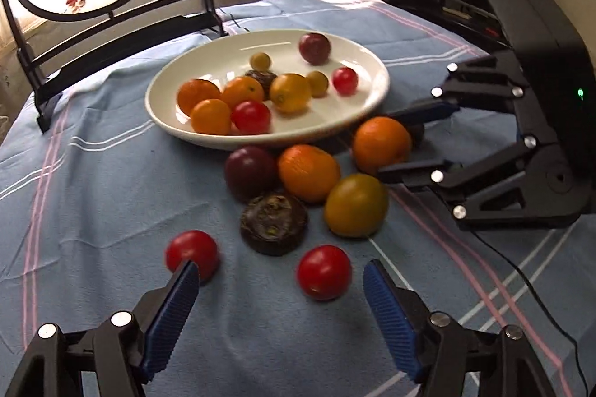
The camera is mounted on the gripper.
1. the glossy red tomato @ 323,272, width
(in centimeters) Just the number.
3.0
2. How far is the glossy red tomato @ 323,272 from where the picture was taken (centimeters)? Just the number.
13.4
